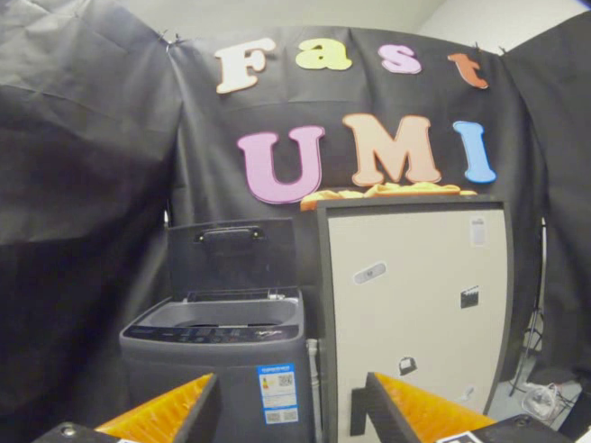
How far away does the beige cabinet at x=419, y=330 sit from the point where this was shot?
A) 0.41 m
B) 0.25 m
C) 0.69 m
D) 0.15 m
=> A)
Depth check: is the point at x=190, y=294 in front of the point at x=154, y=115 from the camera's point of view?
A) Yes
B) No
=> A)
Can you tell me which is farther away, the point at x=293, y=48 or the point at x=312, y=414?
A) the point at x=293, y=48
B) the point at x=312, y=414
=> A)
